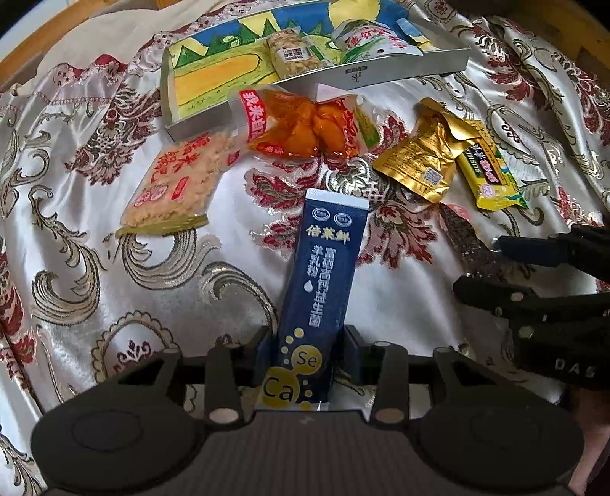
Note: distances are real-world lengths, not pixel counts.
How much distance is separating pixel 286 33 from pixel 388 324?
0.34 metres

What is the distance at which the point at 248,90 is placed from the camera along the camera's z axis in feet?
0.48

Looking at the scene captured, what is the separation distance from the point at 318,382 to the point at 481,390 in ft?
0.29

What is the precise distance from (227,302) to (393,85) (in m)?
0.26

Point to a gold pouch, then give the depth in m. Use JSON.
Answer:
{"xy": [423, 160], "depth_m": 0.203}

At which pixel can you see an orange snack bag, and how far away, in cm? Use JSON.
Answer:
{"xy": [305, 126], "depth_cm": 19.1}

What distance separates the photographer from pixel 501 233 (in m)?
0.18

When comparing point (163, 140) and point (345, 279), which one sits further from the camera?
point (163, 140)

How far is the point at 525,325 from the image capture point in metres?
0.10

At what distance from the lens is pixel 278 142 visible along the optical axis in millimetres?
192

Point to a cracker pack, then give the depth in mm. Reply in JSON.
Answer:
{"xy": [171, 187], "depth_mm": 177}

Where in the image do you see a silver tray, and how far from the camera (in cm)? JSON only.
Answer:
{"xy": [381, 72], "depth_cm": 22.8}

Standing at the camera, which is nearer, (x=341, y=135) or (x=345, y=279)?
(x=345, y=279)

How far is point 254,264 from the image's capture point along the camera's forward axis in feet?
0.58

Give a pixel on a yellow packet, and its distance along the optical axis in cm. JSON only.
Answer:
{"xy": [492, 176], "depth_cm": 19.2}

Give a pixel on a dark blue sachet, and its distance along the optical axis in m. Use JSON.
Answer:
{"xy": [327, 260], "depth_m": 0.156}

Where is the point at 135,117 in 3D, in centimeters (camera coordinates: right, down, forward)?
(-20.5, -17.5, 25.6)

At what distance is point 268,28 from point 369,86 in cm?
23.3

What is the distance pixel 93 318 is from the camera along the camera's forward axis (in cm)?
15.2

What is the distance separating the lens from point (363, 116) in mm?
189

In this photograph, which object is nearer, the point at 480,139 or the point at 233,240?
the point at 233,240

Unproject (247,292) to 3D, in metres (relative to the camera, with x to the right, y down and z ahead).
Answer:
(-0.037, 0.017, 0.170)

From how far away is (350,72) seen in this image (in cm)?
22.0
